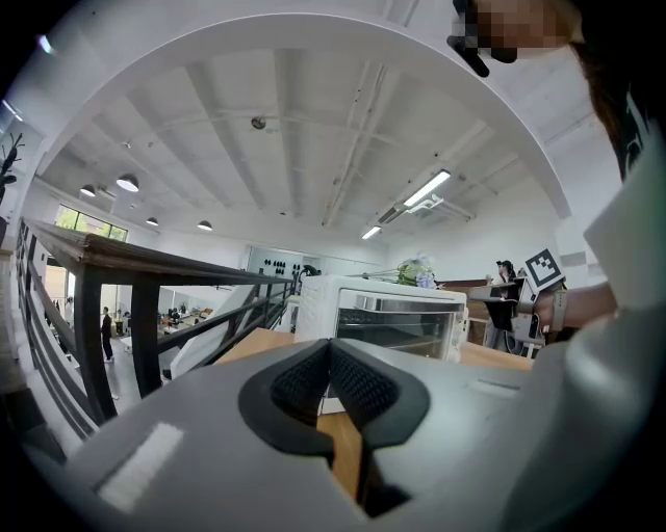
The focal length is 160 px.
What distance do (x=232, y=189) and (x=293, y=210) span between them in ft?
7.20

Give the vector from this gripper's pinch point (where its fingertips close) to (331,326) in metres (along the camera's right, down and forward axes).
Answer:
(-0.005, 0.045, 0.121)

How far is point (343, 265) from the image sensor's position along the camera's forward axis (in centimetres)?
595.1

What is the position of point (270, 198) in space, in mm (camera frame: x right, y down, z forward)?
(-2053, -2232, 5011)

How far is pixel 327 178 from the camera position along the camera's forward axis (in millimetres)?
3714

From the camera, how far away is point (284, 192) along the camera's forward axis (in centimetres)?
453.9

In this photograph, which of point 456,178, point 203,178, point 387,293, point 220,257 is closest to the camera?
point 387,293

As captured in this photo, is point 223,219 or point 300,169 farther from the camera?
point 223,219

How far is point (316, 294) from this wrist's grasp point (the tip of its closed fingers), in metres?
0.17

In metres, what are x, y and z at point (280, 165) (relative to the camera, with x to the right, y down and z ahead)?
(-1.166, -2.332, 3.294)

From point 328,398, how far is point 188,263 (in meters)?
0.48

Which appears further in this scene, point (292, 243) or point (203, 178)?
point (292, 243)

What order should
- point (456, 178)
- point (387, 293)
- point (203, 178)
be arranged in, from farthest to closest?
point (203, 178) → point (456, 178) → point (387, 293)

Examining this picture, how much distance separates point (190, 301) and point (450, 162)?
7851mm

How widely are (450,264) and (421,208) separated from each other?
5.207ft

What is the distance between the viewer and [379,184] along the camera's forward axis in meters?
3.56

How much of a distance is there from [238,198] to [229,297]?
3.54 metres

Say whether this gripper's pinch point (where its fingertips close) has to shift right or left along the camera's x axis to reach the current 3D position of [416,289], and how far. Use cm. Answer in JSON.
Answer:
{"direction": "right", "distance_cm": 17.0}

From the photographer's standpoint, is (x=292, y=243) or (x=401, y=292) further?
(x=292, y=243)

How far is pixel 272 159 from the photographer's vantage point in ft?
10.43

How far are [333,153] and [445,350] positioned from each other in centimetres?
357.7

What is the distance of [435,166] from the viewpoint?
2.36m

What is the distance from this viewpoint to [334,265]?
588.6 centimetres

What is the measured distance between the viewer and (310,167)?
3.40 metres

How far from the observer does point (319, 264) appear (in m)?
5.92

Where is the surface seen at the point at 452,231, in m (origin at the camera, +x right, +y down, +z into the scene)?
(3.179, -0.836, 3.422)

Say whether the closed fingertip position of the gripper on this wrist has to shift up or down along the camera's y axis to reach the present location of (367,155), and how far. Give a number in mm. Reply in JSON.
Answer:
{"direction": "up", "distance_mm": 2230}
